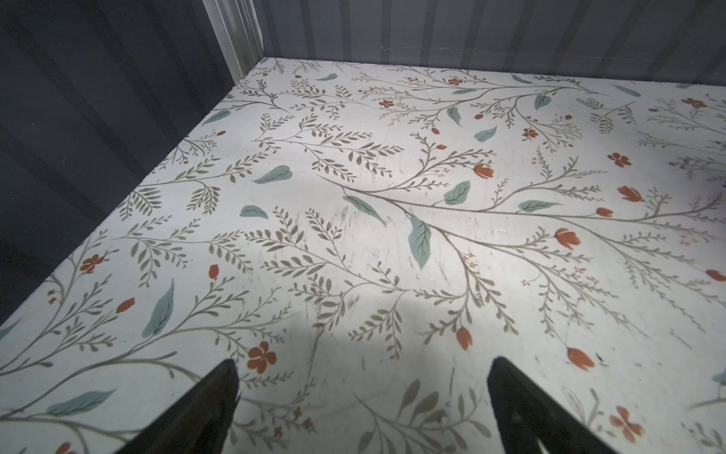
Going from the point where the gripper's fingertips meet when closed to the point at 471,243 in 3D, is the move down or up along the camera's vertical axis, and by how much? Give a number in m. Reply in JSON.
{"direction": "up", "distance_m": 0.041}

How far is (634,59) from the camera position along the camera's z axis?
31.6 cm

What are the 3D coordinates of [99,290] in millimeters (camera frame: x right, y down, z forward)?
(-165, 37, 158)

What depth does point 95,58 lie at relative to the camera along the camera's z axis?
0.225 m

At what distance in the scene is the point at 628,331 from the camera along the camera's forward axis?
0.136m

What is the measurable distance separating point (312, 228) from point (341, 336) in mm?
74

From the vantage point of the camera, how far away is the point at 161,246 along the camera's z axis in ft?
0.578

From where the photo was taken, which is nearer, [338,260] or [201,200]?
[338,260]

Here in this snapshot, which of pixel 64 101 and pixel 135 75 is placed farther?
pixel 135 75

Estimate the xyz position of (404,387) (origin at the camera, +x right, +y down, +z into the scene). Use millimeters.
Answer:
(20, 73, 124)

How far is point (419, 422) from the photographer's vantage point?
116mm

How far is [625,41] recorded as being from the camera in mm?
305

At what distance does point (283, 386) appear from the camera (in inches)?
4.96

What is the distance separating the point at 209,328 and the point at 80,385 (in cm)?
6.2

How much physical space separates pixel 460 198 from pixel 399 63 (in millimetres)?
275

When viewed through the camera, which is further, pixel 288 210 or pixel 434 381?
pixel 288 210

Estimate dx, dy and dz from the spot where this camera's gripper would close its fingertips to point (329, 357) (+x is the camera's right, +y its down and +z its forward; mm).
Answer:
(-17, 13, 39)

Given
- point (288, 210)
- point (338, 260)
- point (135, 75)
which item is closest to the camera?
point (338, 260)

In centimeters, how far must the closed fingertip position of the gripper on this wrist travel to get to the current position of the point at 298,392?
4.9

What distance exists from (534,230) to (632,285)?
0.057 meters

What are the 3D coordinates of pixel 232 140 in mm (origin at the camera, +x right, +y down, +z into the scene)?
(-127, -79, 246)

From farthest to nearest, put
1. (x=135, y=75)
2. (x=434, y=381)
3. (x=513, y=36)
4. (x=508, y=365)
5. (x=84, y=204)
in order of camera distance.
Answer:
(x=513, y=36), (x=135, y=75), (x=84, y=204), (x=434, y=381), (x=508, y=365)

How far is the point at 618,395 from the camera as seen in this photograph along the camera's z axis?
120mm

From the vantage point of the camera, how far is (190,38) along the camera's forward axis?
0.315 metres

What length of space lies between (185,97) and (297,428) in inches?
14.38

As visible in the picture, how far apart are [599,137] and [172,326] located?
361mm

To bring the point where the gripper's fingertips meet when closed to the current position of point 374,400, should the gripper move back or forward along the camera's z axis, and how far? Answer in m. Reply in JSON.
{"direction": "forward", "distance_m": 0.028}
